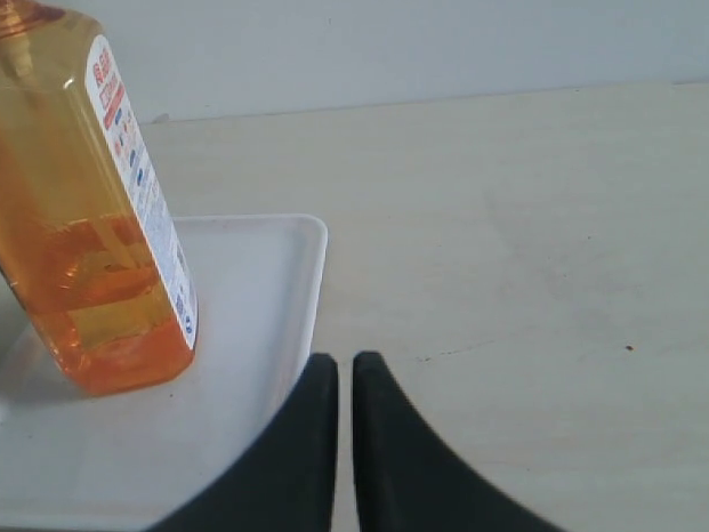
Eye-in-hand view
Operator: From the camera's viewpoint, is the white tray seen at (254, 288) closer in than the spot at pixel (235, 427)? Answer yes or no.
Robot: no
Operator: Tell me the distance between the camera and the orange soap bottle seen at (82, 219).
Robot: 11 in or so.
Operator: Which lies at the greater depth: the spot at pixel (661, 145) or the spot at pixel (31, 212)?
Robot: My answer is the spot at pixel (661, 145).
